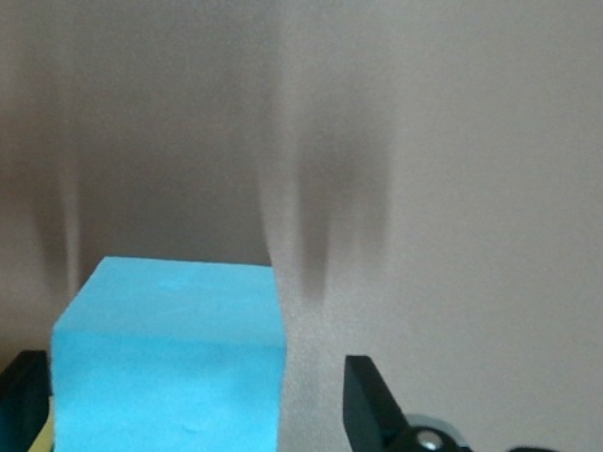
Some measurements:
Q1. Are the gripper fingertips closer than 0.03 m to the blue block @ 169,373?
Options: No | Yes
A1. No

